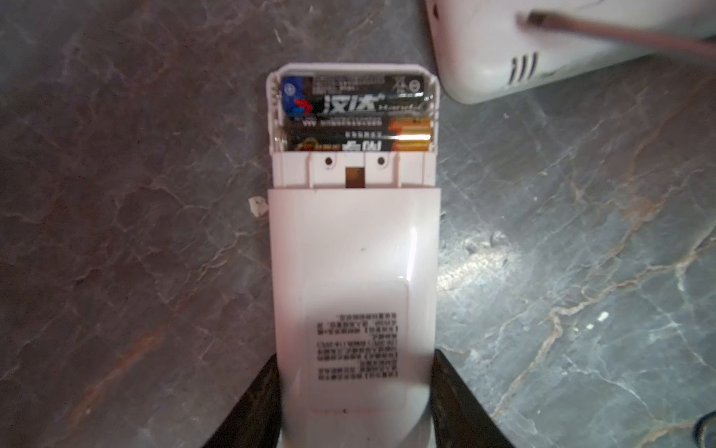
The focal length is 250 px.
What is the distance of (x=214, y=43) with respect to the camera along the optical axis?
8.4 centimetres

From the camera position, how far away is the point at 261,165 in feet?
0.293

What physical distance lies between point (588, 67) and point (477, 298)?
0.256ft

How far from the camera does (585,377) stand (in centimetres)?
10.0

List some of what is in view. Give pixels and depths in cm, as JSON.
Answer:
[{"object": "narrow white remote control", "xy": [354, 252], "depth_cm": 7.5}]

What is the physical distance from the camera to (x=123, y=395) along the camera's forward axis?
10.1 cm

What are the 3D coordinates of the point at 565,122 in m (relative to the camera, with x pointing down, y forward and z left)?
(-0.032, 0.088, -0.074)

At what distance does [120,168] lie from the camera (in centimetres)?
8.9

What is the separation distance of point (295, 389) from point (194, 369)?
48 mm

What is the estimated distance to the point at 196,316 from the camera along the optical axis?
0.097m

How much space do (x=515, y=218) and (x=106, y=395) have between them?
0.566 ft

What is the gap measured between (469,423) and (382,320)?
31 millimetres

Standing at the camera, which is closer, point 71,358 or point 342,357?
point 342,357

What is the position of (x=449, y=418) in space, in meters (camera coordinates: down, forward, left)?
(0.052, 0.072, -0.027)

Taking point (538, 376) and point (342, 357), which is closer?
point (342, 357)

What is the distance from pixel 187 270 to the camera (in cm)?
9.4

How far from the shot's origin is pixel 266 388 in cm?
7.7
